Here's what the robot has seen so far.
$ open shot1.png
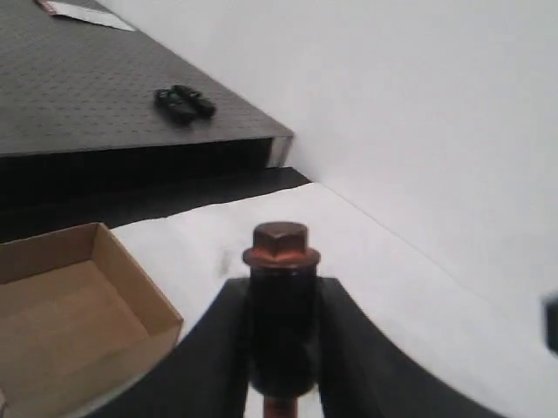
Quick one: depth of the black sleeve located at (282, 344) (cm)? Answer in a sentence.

It's roughly 10.5 centimetres from the lens.

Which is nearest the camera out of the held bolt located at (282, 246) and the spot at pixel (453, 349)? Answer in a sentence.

The closer one is the held bolt located at (282, 246).

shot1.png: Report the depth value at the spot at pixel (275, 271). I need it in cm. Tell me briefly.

10.2 centimetres.

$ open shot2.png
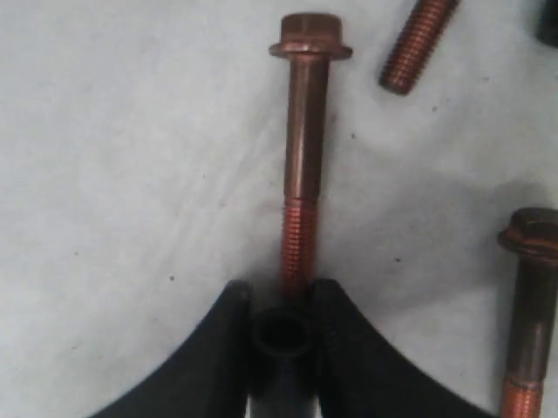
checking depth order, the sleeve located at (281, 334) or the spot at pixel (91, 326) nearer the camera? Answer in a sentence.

It's the sleeve located at (281, 334).

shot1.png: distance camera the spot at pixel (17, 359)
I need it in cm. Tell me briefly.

Estimated at 36.8 centimetres.

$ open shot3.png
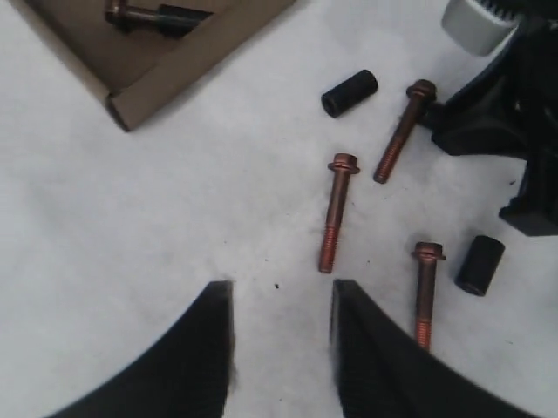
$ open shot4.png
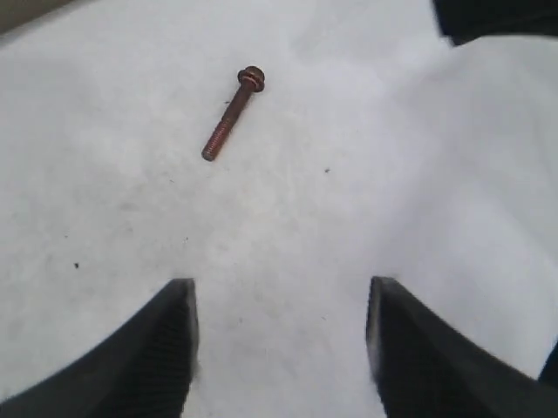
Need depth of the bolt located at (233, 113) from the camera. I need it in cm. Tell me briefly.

32.3 centimetres from the camera.

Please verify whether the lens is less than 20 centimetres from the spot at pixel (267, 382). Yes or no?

No

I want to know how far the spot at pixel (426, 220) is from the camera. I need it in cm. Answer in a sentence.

That's 37.6 centimetres.

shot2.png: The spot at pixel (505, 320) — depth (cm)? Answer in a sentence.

It's about 13.0 centimetres away.

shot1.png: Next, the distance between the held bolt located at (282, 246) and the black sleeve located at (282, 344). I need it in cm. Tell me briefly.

Roughly 2.3 centimetres in a straight line.

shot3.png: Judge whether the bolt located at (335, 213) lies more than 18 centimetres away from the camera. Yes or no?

Yes

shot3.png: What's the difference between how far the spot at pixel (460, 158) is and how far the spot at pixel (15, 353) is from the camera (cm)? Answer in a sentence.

It's 6.1 centimetres farther away.

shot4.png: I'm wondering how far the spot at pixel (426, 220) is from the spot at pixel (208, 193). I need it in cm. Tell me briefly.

Straight line: 19.4 centimetres.

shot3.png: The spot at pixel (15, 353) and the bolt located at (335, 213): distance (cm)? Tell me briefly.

20.6 centimetres

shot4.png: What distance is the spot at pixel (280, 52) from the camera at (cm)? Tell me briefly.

Approximately 38.3 centimetres.

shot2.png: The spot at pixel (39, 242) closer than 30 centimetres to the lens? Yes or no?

Yes

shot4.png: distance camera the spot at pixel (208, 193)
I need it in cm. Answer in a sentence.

It's 30.5 centimetres away.

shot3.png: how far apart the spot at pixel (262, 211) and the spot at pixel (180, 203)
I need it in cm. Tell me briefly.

Around 5.4 centimetres, point to point.

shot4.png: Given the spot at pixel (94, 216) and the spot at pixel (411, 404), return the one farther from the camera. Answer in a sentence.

It's the spot at pixel (94, 216).

